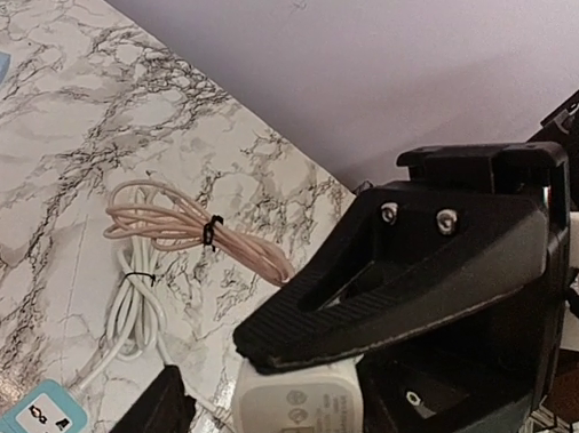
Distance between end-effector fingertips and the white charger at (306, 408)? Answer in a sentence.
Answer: The Euclidean distance from the gripper fingertips to the white charger at (306, 408) is 25 mm.
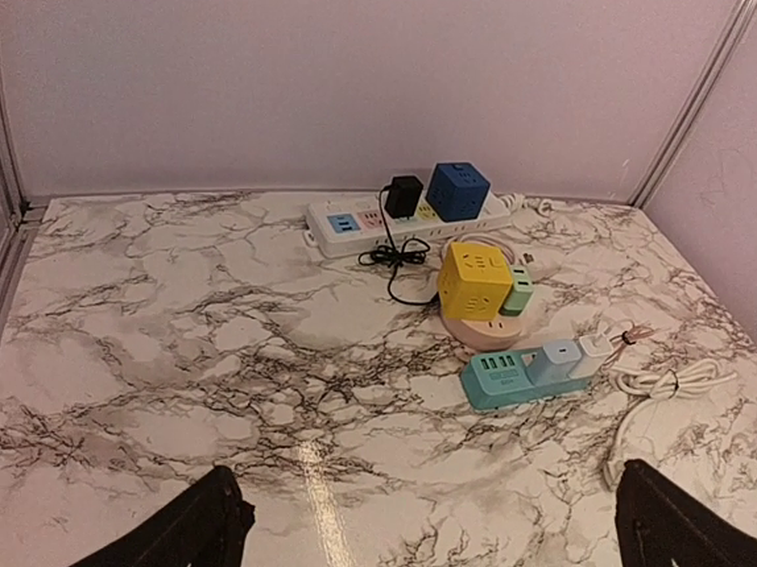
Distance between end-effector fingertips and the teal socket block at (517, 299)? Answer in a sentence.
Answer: The Euclidean distance from the gripper fingertips to the teal socket block at (517, 299) is 402 mm.
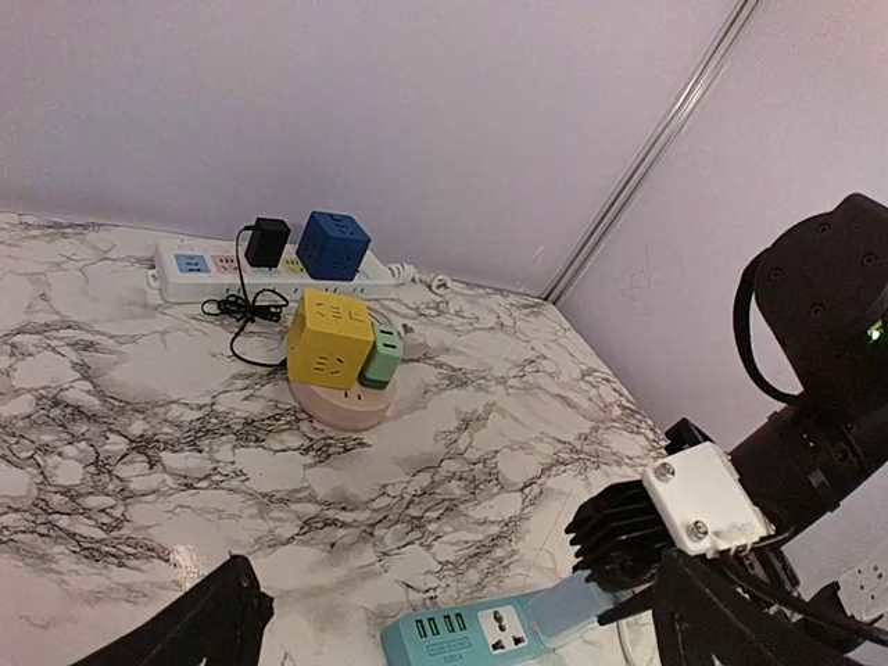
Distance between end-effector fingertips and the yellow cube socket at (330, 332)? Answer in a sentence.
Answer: The Euclidean distance from the gripper fingertips to the yellow cube socket at (330, 332) is 293 mm.
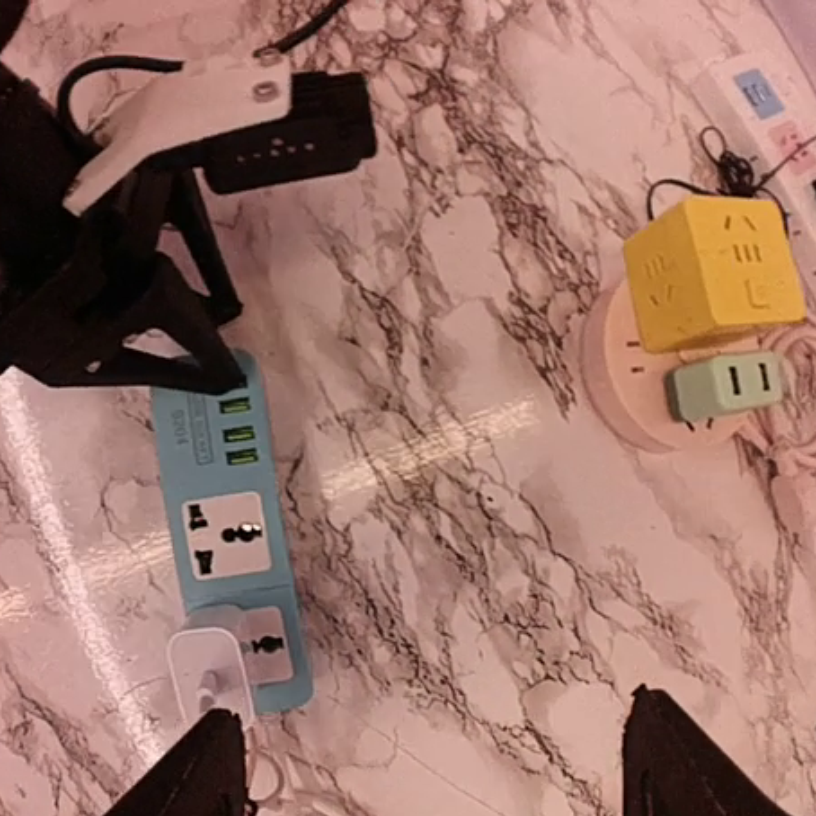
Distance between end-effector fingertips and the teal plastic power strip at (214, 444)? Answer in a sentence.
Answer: The Euclidean distance from the gripper fingertips to the teal plastic power strip at (214, 444) is 184 mm.
